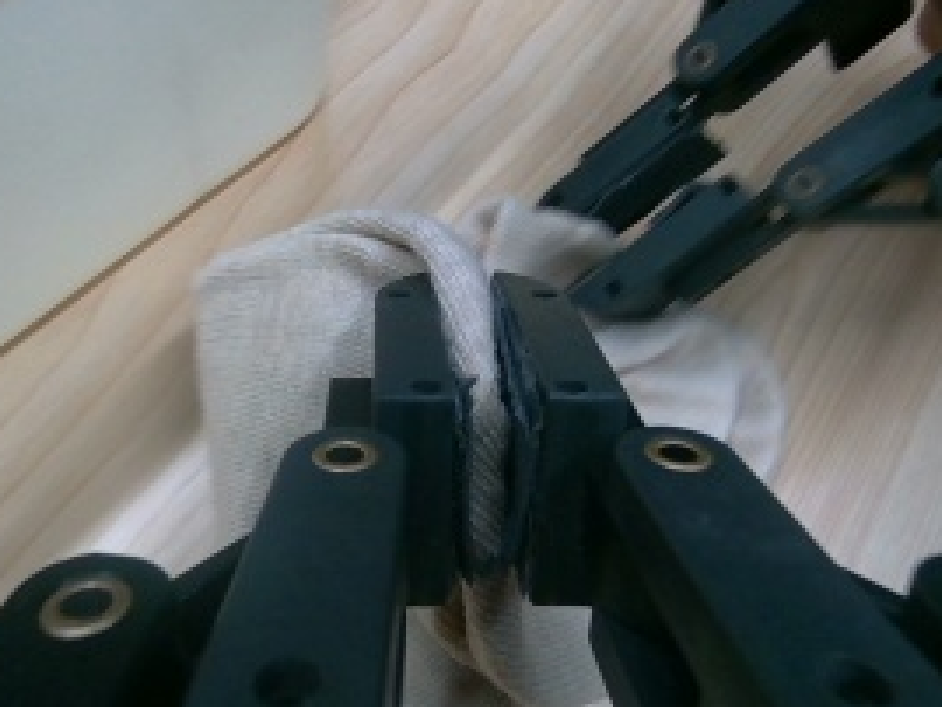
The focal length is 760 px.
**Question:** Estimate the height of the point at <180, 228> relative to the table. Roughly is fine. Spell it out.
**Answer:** Zero inches.

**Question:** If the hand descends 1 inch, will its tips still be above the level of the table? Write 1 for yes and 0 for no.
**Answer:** 1.

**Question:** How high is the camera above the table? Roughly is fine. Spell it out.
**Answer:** Six inches.

